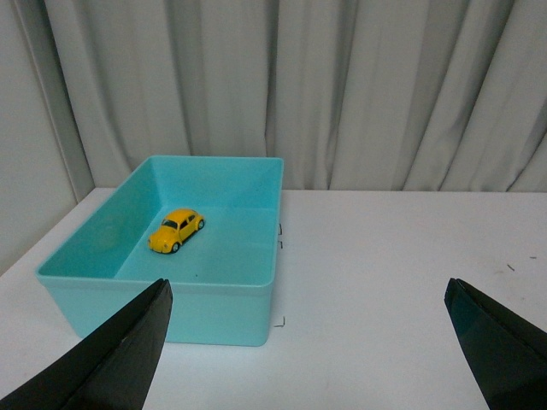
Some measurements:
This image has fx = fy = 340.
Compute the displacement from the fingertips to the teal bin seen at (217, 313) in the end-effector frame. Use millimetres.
left 63, down 187, forward 162
